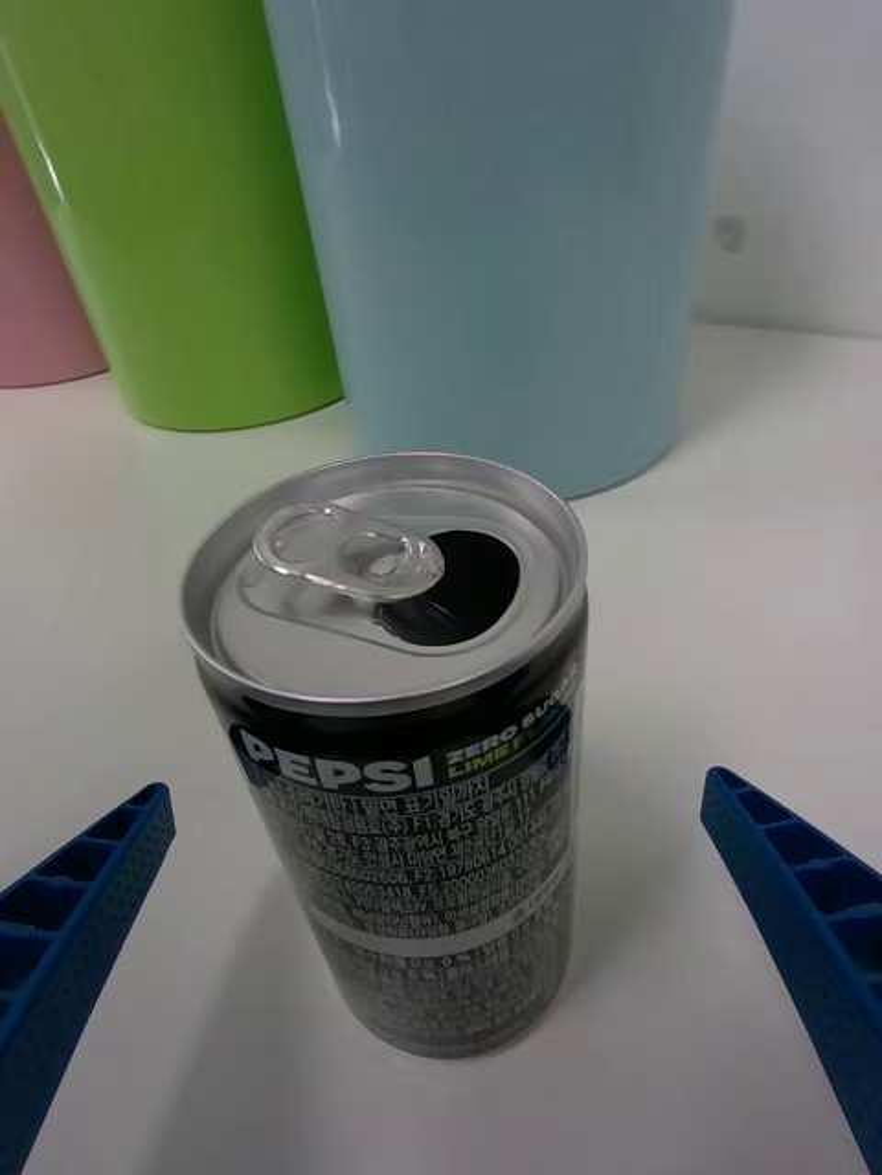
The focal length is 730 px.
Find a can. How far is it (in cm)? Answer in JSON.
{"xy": [403, 687], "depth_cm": 7.9}
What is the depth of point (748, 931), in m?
0.150
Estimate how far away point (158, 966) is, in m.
0.156
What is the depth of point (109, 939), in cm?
10.8
